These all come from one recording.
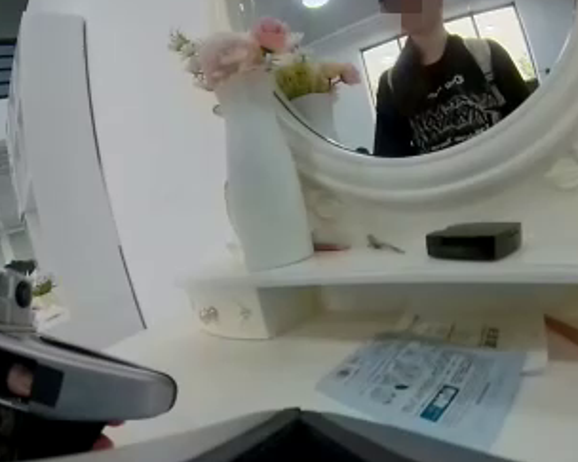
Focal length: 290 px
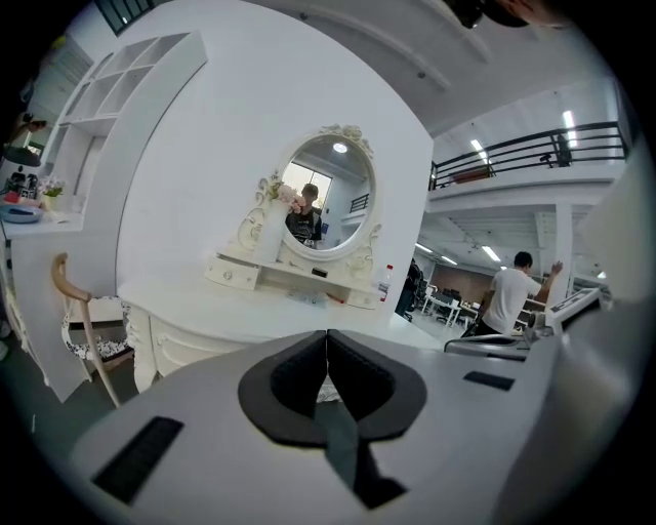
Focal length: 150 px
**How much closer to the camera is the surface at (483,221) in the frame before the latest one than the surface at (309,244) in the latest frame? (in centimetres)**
44.5 cm

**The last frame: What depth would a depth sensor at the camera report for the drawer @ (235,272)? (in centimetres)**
Around 43.2 cm

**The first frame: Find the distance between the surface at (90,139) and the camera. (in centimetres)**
Around 92.8 cm

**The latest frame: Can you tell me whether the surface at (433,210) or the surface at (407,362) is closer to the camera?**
The surface at (407,362)

